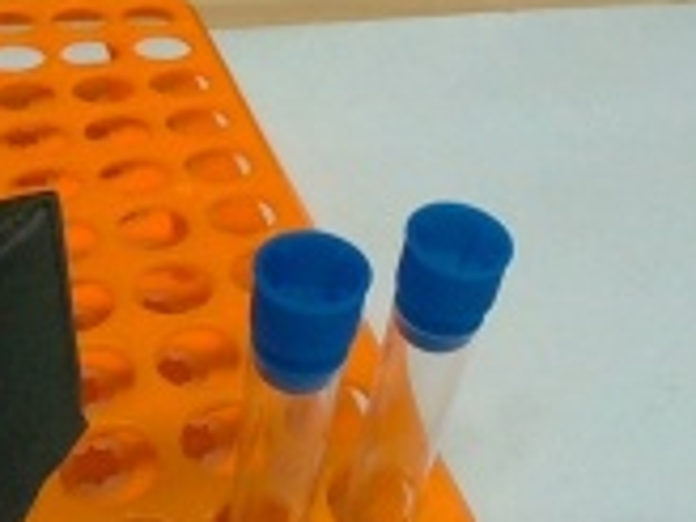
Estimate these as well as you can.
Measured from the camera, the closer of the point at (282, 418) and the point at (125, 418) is the point at (282, 418).
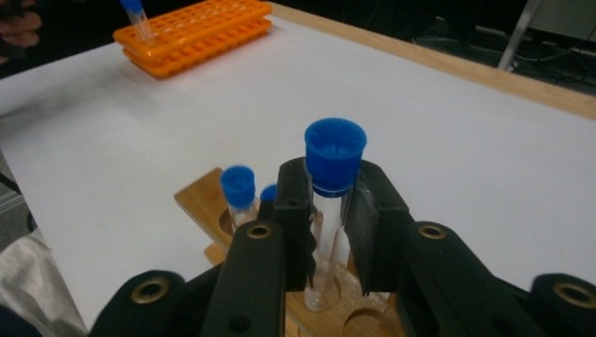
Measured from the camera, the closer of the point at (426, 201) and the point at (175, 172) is the point at (426, 201).
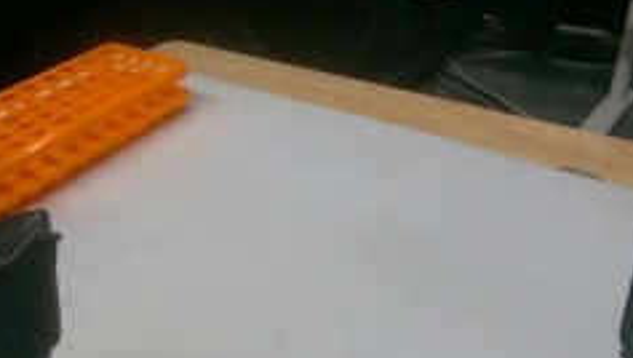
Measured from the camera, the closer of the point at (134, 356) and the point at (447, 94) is the point at (134, 356).
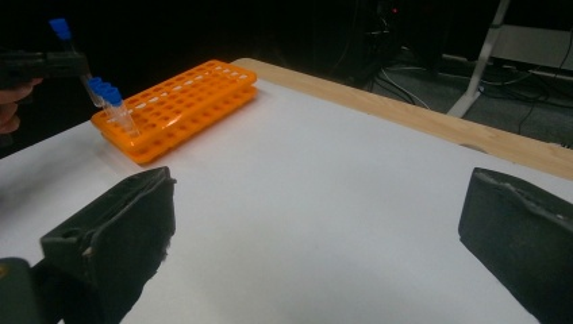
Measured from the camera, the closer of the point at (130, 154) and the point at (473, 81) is the point at (130, 154).
